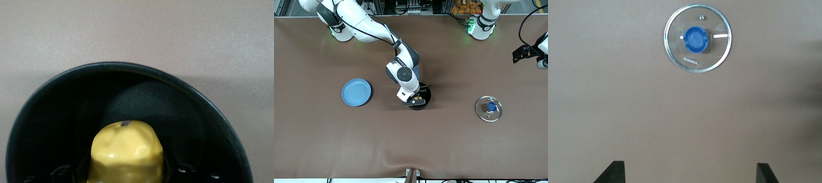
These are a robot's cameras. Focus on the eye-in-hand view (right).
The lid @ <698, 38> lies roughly 0.41 m from the fingertips.
